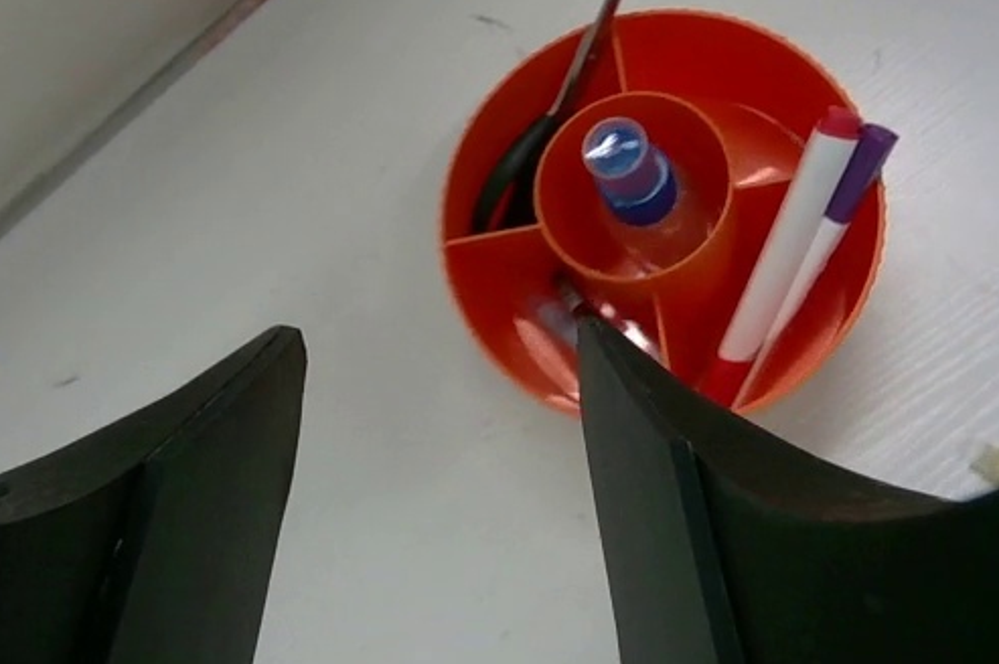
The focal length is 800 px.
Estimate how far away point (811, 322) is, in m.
0.269
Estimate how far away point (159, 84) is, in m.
0.510
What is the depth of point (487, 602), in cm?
34.8
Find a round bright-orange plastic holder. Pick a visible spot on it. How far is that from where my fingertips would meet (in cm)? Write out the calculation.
Where the fingertips would meet: at (440, 340), depth ≈ 14.9 cm
Round bright-orange plastic holder: at (722, 94), depth ≈ 30.6 cm
Forward = object depth − fingertip depth = 30.6 − 14.9 = 15.7 cm
Right of the fingertips ≈ 10.3 cm
Down from the fingertips ≈ -7.4 cm
Total distance = √(forward² + right² + down²) = √(15.7² + 10.3² + (-7.4)²) = 20.2 cm
